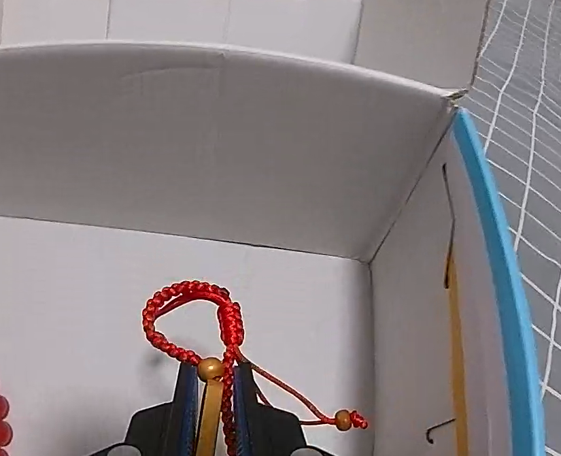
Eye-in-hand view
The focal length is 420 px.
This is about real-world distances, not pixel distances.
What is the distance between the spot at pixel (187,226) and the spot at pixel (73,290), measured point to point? 7.2 cm
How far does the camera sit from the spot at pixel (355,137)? 17.1 cm
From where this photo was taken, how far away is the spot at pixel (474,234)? 12.9 cm
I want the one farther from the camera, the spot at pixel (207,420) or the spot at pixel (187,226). the spot at pixel (187,226)
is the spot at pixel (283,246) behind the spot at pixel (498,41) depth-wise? no
